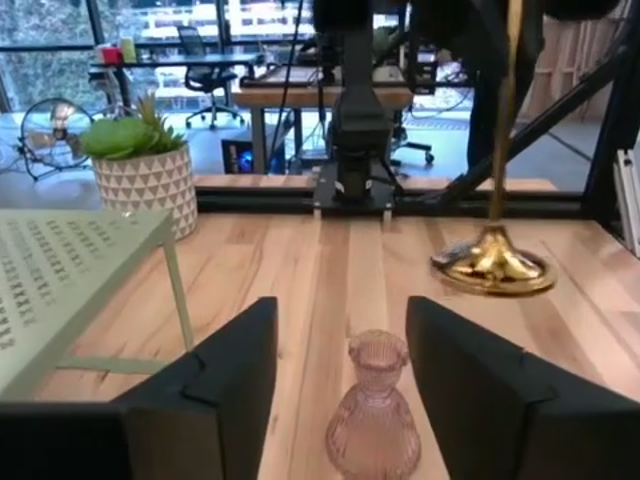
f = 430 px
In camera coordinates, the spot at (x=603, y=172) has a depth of 62.8 cm.
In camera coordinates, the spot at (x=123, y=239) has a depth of 28.4 cm.
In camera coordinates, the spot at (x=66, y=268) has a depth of 25.1 cm.
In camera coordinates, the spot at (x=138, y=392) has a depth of 6.0 cm.
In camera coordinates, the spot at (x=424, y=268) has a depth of 54.5 cm.
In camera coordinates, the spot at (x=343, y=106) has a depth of 60.2 cm.
